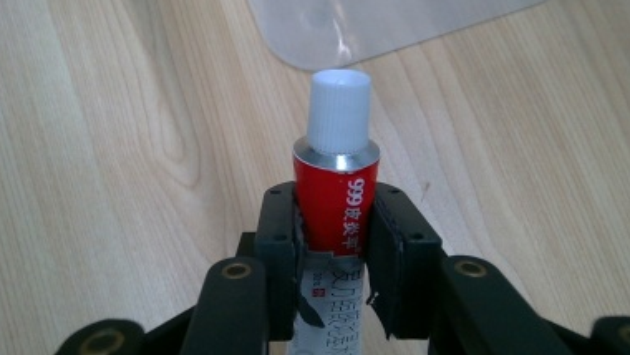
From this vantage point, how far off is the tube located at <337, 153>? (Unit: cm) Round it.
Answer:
Roughly 9 cm.
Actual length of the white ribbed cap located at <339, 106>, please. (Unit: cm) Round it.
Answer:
Roughly 2 cm.
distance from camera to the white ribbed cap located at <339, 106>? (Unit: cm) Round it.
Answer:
Roughly 8 cm.
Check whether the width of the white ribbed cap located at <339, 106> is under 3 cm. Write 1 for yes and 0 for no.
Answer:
1
